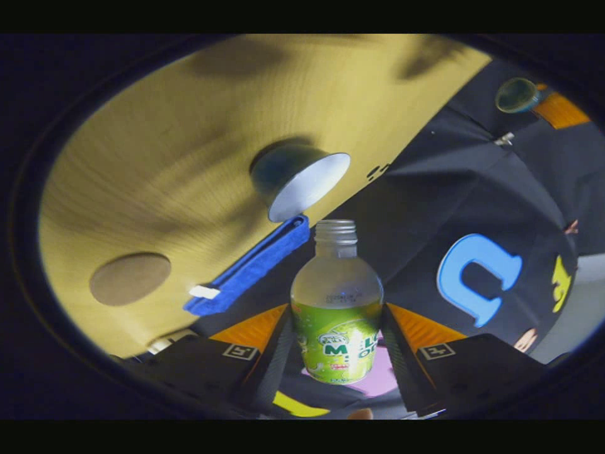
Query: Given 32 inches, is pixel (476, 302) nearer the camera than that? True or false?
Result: true
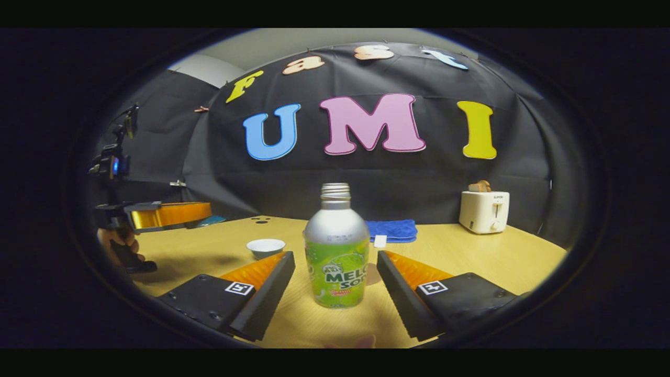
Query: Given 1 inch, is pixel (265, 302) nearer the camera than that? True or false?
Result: false
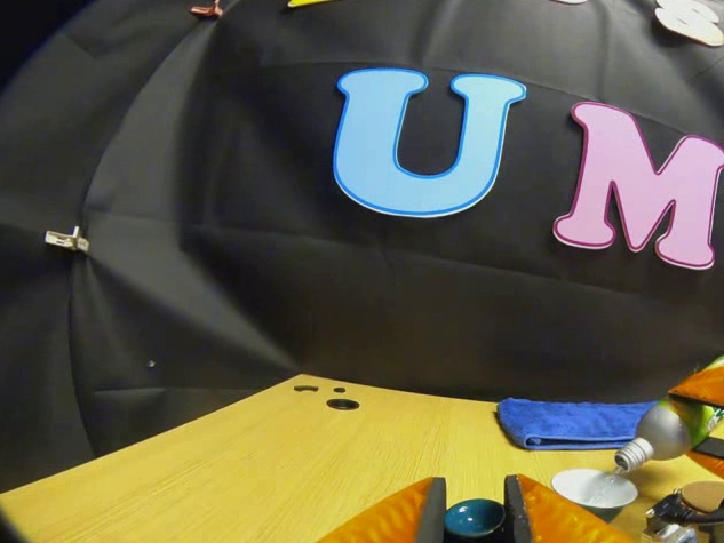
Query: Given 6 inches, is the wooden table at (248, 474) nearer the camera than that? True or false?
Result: false
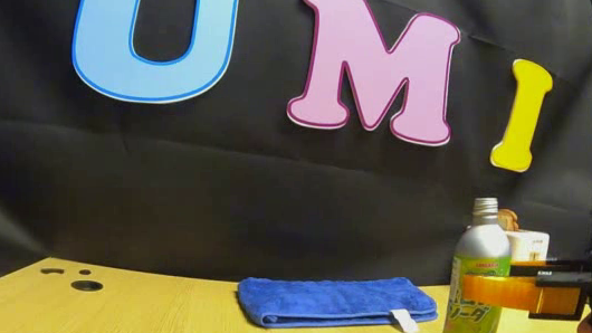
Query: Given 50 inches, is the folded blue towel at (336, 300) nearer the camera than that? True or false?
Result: true
